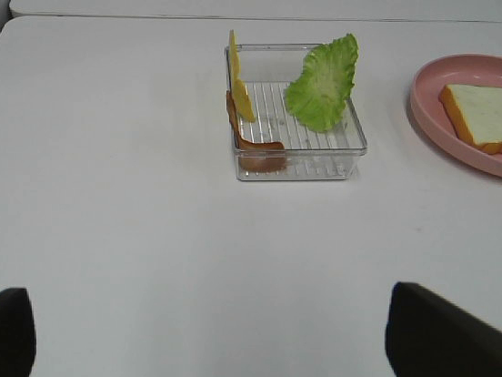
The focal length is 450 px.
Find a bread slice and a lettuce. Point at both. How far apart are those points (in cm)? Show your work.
Bread slice: pixel (473, 106), depth ≈ 52.2 cm
Lettuce: pixel (316, 97), depth ≈ 51.3 cm
Gap in the image plane ≈ 18.3 cm
Depth gap = 52.2 − 51.3 = 0.9 cm
Total distance = √(gap in the image plane² + depth gap²) = √(18.3² + 0.9²) = 18.3 cm
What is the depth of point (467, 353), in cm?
8.9
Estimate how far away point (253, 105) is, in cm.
55.7
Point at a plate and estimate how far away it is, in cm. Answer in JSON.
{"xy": [459, 68], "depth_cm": 58.5}
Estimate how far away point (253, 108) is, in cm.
55.1
